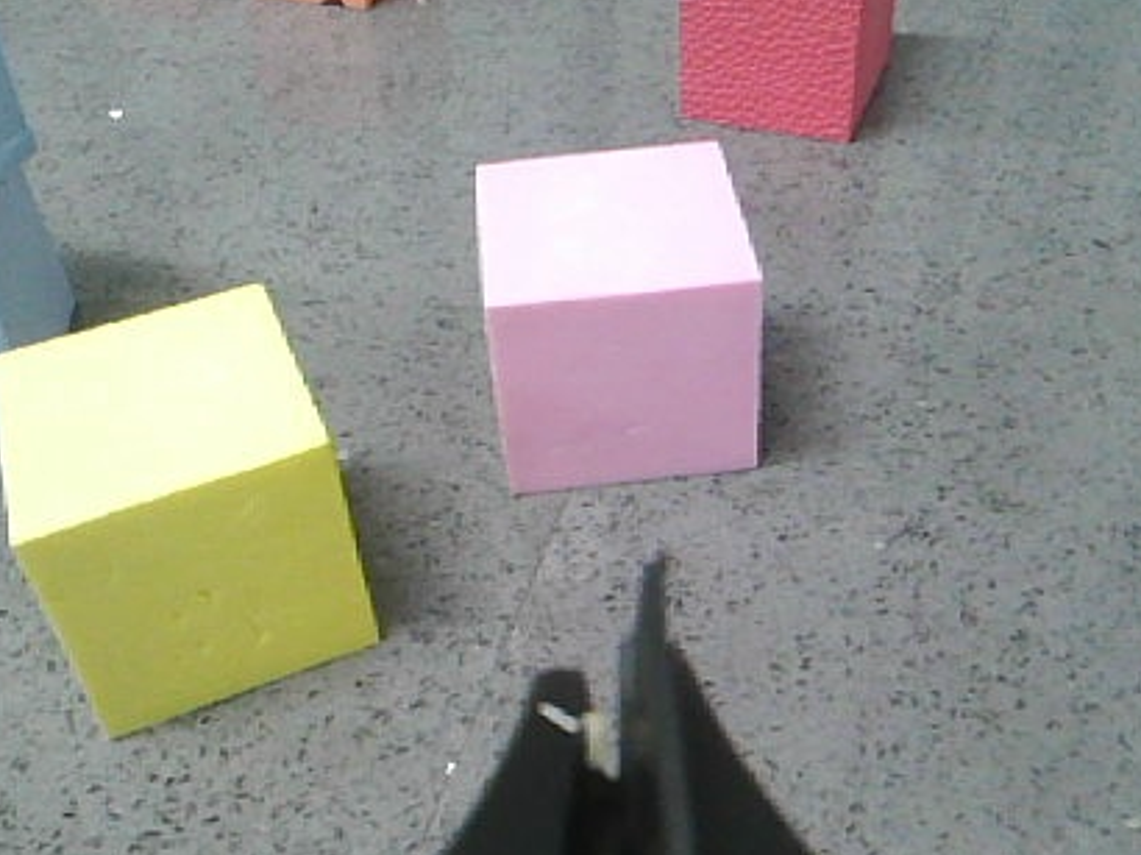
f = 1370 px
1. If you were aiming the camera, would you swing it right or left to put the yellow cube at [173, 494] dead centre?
Left.
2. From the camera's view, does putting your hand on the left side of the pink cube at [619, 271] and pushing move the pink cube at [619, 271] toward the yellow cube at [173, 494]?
No.
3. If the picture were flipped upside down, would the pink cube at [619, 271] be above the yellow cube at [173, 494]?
No.
